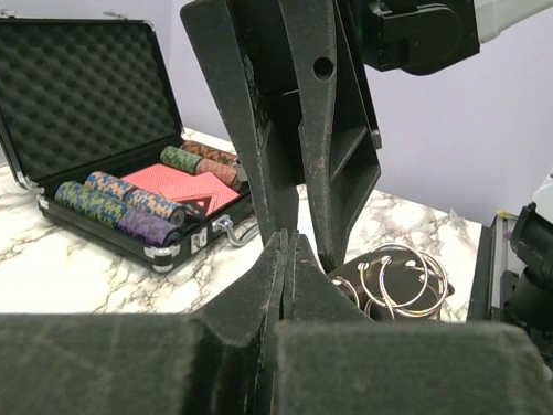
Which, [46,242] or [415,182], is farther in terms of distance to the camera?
[415,182]

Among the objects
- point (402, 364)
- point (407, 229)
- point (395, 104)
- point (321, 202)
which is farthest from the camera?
point (395, 104)

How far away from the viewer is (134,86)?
0.716m

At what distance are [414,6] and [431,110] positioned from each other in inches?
21.23

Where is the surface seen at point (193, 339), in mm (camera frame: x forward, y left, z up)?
(40, 7, -12)

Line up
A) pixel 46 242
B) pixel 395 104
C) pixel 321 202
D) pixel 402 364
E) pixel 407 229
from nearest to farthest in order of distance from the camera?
1. pixel 402 364
2. pixel 321 202
3. pixel 46 242
4. pixel 407 229
5. pixel 395 104

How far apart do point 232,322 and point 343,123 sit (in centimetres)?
14.0

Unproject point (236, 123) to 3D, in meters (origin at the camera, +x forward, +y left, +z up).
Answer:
(0.176, 0.016, 0.034)

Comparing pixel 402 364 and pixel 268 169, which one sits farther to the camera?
pixel 268 169

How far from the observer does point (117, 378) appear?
32 mm

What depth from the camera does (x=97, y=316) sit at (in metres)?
0.036

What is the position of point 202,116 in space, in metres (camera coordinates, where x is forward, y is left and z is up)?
(0.971, 0.163, 0.203)

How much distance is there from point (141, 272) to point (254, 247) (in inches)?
5.70

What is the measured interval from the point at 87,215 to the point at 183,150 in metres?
0.238

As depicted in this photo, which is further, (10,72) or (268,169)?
(10,72)

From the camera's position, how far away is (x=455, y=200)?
78.8 centimetres

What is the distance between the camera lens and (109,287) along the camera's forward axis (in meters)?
0.480

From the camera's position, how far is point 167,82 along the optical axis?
2.544 feet

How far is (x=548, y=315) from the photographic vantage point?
0.464m

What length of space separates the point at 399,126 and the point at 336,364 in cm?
79.8

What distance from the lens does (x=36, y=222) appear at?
57.0 cm

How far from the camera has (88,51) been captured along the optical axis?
0.645 metres

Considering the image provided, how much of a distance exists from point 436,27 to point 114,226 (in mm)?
421
